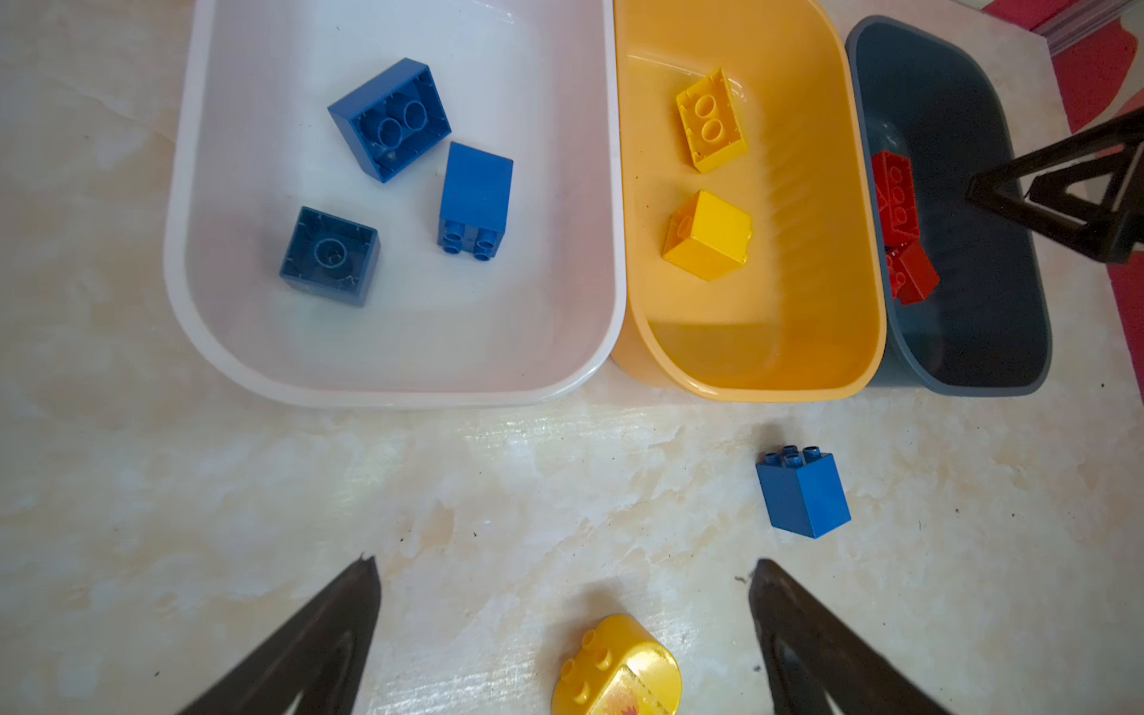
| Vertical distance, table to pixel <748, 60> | 1.0 inches. |
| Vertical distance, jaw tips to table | 4.8 inches. |
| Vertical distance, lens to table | 8.6 inches. |
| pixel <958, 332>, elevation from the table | 0.8 inches. |
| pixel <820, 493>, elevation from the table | 1.2 inches. |
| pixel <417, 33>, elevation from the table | 0.0 inches. |
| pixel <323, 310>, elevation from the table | 0.0 inches. |
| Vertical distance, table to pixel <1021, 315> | 2.2 inches. |
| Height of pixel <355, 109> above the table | 1.5 inches. |
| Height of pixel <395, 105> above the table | 1.3 inches. |
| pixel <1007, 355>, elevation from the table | 1.9 inches. |
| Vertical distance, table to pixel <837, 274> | 1.8 inches. |
